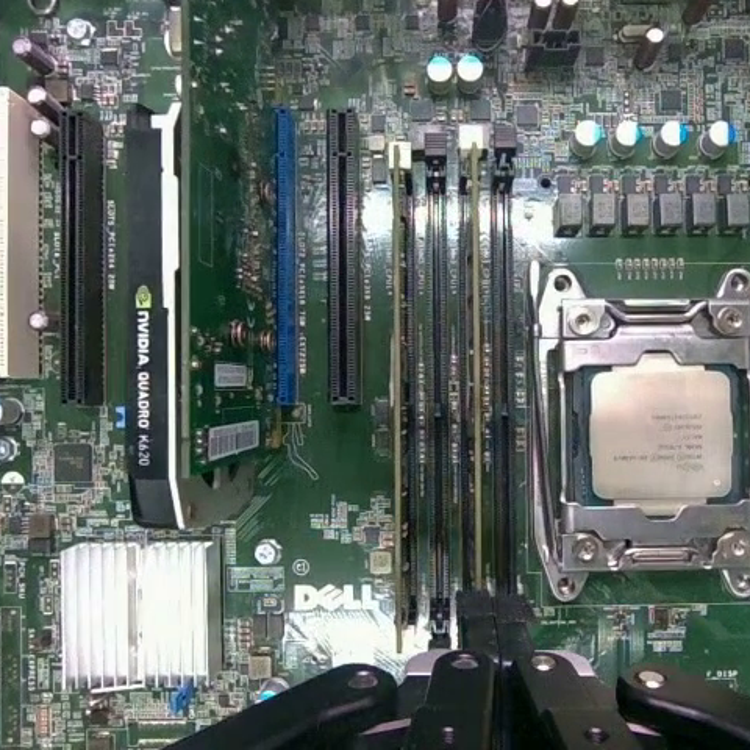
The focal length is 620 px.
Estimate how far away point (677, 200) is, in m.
0.190
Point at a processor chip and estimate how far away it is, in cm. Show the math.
Pixel: (663, 441)
Opposite edges: (655, 356), (667, 502)
Span in the image = √((667 − 655)² + (502 − 356)²) = 146 px
Physical span ≈ 4.5 cm
Depth = focal length × physical span ÷ span in the image = 620 × 4.5 ÷ 146 = 19.1 cm
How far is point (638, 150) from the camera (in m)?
0.196
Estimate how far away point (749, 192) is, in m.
0.196
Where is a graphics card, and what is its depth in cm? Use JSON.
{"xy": [155, 358], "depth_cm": 12.4}
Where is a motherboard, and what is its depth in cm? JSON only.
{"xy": [336, 597], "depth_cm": 19.3}
